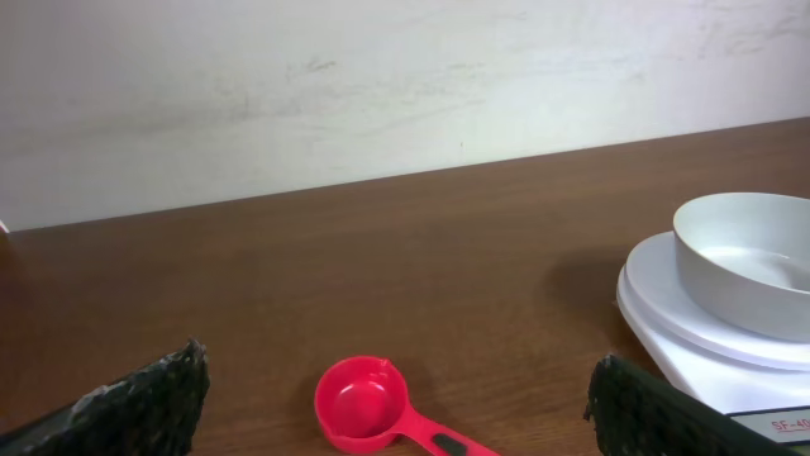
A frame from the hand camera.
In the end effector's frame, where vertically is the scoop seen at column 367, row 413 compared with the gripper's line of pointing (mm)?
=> Down by 156 millimeters
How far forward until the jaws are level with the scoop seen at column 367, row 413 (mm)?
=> 118 millimeters
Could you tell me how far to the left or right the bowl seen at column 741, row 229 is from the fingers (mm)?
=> Right by 257 millimeters
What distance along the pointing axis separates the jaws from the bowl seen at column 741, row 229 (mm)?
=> 209 millimeters
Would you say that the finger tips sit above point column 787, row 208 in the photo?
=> No
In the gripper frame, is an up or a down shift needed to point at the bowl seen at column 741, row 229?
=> Down
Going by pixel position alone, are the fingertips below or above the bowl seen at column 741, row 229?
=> Below
